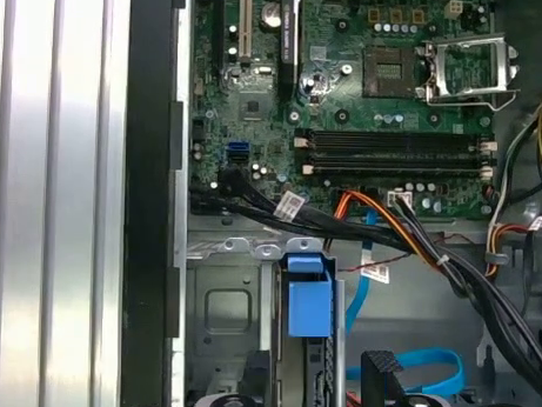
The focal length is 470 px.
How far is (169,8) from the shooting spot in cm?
21.2

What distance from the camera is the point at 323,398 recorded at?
0.232 metres

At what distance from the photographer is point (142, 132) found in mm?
210

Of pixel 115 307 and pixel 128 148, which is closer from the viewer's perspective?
pixel 128 148

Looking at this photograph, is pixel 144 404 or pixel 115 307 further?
pixel 115 307

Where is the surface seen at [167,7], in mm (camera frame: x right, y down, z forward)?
(-47, -89, 212)

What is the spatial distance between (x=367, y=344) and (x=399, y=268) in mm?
67

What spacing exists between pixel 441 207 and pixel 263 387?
0.286 metres

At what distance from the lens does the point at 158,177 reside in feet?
0.687

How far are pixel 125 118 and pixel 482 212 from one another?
0.948 feet

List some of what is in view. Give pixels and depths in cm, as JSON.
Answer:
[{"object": "disk", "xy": [307, 318], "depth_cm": 22.5}]

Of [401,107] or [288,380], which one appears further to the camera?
[401,107]

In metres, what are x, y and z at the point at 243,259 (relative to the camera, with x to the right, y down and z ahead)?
(-0.022, 0.045, 0.381)

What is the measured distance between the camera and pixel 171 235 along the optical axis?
0.211 meters

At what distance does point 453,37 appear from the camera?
37.4cm

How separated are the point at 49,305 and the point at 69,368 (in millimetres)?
53

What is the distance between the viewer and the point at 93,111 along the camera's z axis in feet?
1.268

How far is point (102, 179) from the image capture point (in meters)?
0.385
